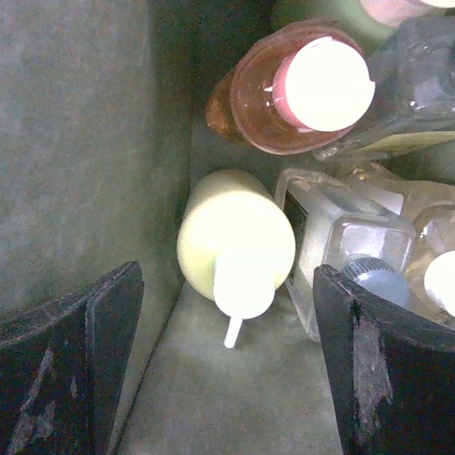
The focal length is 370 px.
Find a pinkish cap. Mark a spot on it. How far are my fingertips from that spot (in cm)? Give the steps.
Where the fingertips would meet: pixel (234, 267), depth: about 14.9 cm
Pinkish cap: pixel (322, 85), depth: about 12.4 cm
Forward = object depth - fingertip depth = 12.4 - 14.9 = -2.5 cm
Right of the fingertips: about 3.0 cm
Down from the fingertips: about -6.3 cm
Straight-line distance = sqrt(forward^2 + right^2 + down^2) = sqrt((-2.5)^2 + 3.0^2 + (-6.3)^2) = 7.4 cm
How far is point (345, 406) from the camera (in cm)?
10.5
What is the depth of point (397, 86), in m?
0.171
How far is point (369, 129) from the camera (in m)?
0.206
